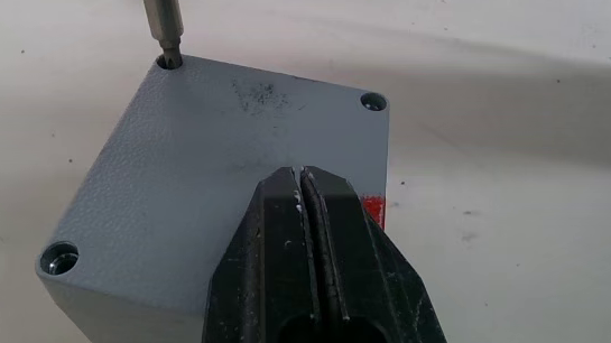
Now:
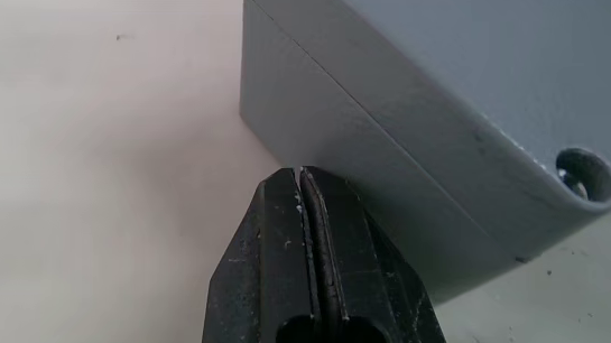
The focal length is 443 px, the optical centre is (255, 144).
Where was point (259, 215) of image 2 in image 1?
on the gripper
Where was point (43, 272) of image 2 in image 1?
out of view
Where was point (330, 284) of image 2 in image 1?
on the gripper
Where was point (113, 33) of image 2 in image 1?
out of view
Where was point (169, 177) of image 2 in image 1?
out of view
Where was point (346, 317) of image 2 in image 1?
on the gripper
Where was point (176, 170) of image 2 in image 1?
out of view
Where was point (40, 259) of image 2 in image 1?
out of view
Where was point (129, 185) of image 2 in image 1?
out of view
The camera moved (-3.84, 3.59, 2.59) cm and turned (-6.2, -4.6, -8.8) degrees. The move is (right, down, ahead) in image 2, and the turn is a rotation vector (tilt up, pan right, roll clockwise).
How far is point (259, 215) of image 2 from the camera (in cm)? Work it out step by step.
Same point in image 1: it moves with the camera, so can't triangulate
Estimated depth ≈ 7.4 cm
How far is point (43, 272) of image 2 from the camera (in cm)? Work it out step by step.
Same point in image 1: out of view, so can't triangulate
Estimated depth ≈ 9.4 cm
